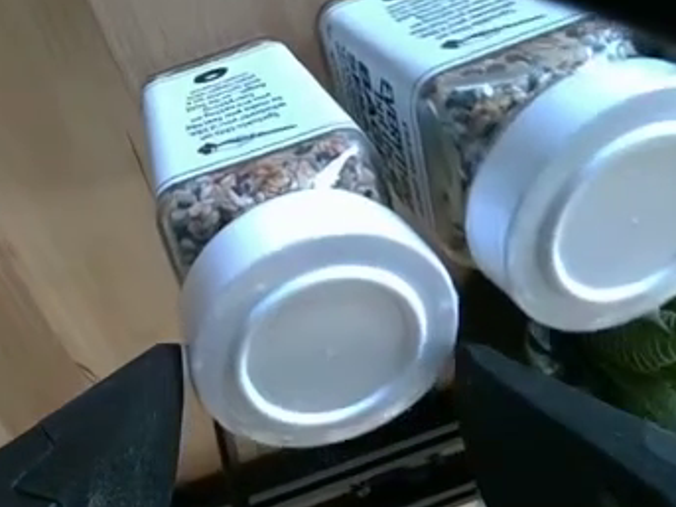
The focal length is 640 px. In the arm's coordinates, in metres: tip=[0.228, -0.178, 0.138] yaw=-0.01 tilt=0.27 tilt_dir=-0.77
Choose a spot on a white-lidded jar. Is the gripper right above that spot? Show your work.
White-lidded jar: at (298, 330)
Going straight down, the gripper lands at: (319, 370)
Error right in the image ≈ -0.004 m
Error up in the image ≈ 0.010 m
Image right, in the arm's axes = (cos(yaw), sin(yaw)) = (cos(-0.01), sin(-0.01)) = (1.000, -0.010)
Image up, in the arm's axes = (-sin(yaw), cos(yaw)) = (0.010, 1.000)
Move = error right * image right + error up * image up = -0.004 * (1.000, -0.010) + 0.010 * (0.010, 1.000) = (-0.004, 0.010) m
Goal = tip + move = (0.228, -0.178) + (-0.004, 0.010) = (0.224, -0.168) m
Length of the move = sqrt((-0.004)^2 + 0.010^2) = 0.011 m
Lined up (within 0.02 m)? 0.011 < 0.02, so yes
